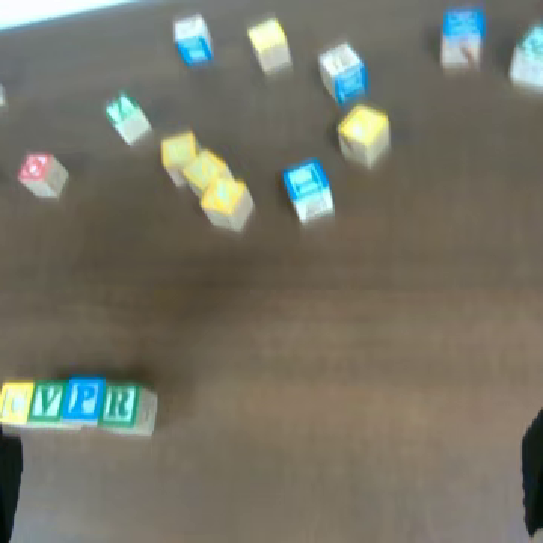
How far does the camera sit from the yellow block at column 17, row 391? 376mm
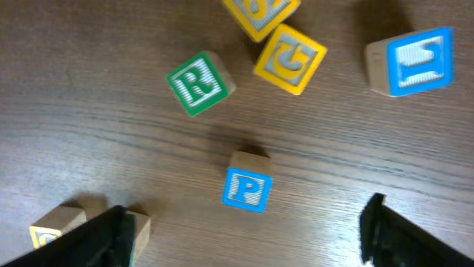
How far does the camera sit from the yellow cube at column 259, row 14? 131mm
